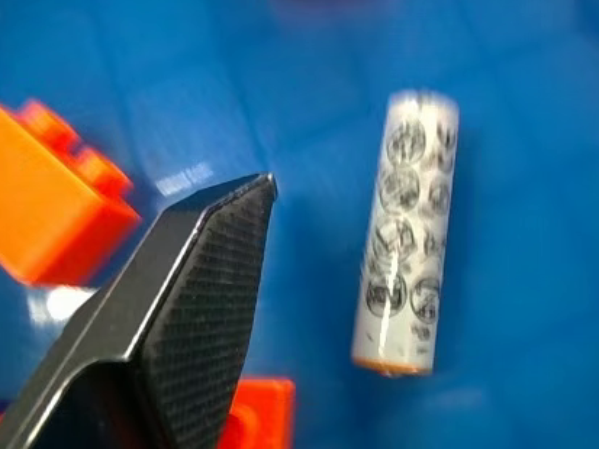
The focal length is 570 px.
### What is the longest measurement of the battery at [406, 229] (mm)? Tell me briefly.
Taking its longest dimension, the battery at [406, 229] measures about 51 mm.

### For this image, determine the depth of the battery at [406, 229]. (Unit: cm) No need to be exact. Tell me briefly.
Relative to the camera, the battery at [406, 229] sits at a depth of 10 cm.

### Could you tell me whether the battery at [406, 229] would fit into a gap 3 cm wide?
Yes.

